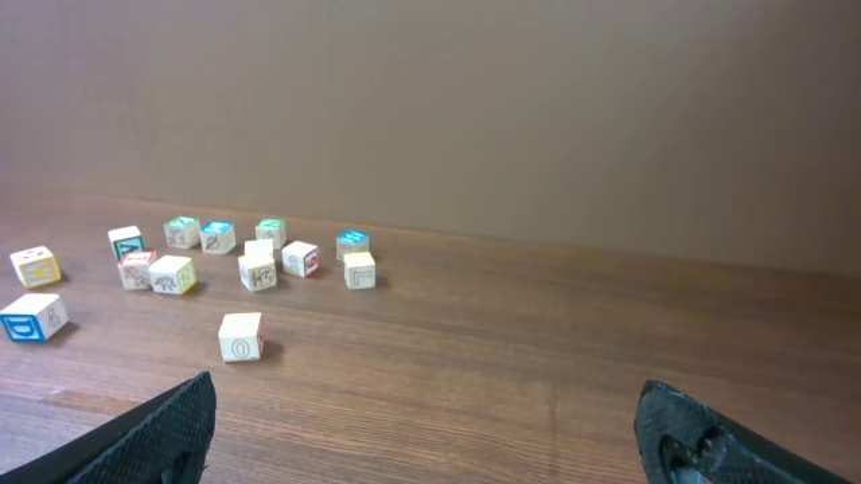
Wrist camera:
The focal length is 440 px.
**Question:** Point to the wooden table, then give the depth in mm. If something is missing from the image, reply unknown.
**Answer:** (540, 351), 404 mm

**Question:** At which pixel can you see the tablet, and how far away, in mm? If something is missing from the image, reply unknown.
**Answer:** unknown

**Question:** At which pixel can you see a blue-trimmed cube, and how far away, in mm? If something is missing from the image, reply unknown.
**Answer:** (28, 319), 370 mm

